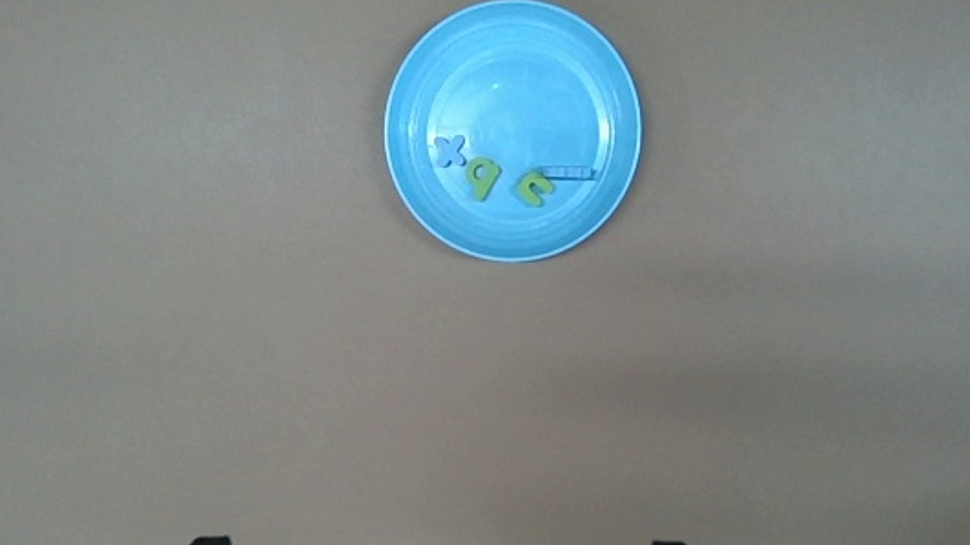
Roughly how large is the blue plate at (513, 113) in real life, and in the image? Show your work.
True size ≈ 19.7 cm
Edge pixels: (513, 0), (513, 259)
Size in the image = 259 - 0 = 259 px
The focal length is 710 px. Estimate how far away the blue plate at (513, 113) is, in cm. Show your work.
Distance = focal length * true size / size in the image = 710 * 19.7 / 259 = 54.0 cm
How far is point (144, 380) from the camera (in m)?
0.616
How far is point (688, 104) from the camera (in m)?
0.565
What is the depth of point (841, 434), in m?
0.608
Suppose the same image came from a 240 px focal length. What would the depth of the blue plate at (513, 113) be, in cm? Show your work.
Distance = focal length * true size / size in the image = 240 * 19.7 / 259 = 18.3 cm
